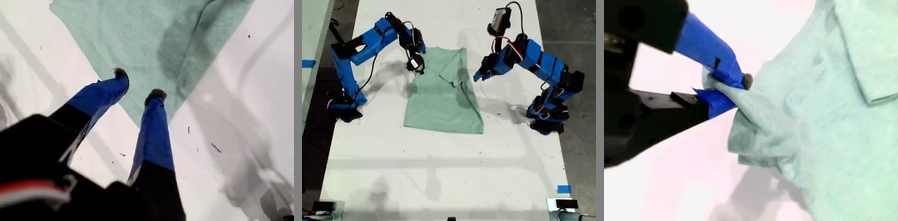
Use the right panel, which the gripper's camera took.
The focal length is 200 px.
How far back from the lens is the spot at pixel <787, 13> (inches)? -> 8.0 in
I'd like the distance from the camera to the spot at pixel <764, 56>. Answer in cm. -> 20.5 cm
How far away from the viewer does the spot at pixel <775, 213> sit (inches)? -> 5.5 in
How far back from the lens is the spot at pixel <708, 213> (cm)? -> 17.9 cm
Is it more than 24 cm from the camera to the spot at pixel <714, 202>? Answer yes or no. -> No
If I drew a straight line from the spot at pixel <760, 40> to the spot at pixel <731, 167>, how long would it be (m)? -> 0.147 m
